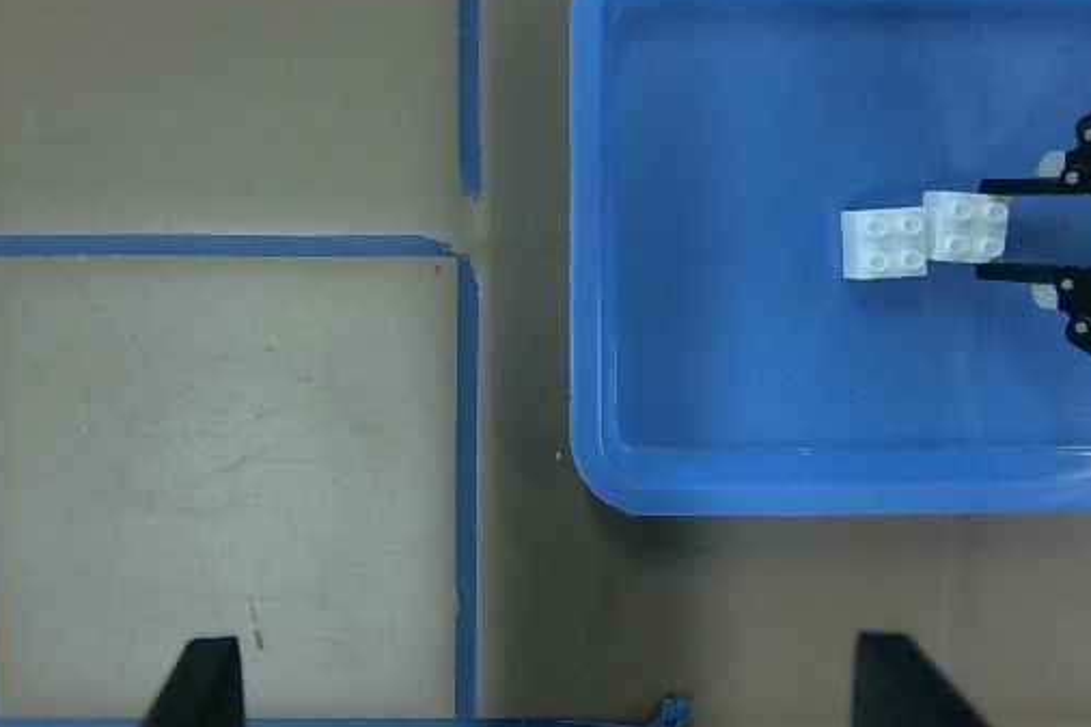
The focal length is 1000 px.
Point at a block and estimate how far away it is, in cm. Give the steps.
Position in the image: (885, 240)
Edge pixels: (844, 245), (924, 241)
Apparent span = sqrt((924 - 844)**2 + (245 - 241)**2) = 80 px
Physical span ~ 3.6 cm
Distance = focal length * physical span / apparent span = 1000 * 3.6 / 80 = 45.0 cm
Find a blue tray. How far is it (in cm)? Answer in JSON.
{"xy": [775, 78], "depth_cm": 47.7}
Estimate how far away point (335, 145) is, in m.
0.479
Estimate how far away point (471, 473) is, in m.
0.489
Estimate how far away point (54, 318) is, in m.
0.483
